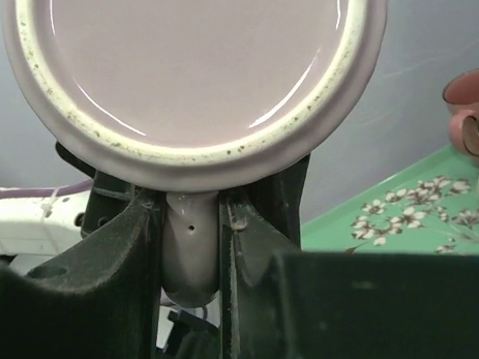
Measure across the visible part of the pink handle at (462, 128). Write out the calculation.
Actual size ≈ 5.7 cm
Edge pixels: (459, 111), (468, 155)
Size in the image = √((468 − 459)² + (155 − 111)²) = 45 px
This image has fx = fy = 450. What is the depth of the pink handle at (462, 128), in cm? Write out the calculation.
Depth = focal length × actual size ÷ size in the image = 450 × 5.7 ÷ 45 = 57.0 cm
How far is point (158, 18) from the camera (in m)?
0.12
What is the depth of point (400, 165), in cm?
77.8
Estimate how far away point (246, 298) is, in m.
0.06
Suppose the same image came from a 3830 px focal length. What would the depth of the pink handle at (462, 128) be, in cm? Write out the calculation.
Depth = focal length × actual size ÷ size in the image = 3830 × 5.7 ÷ 45 = 485.1 cm
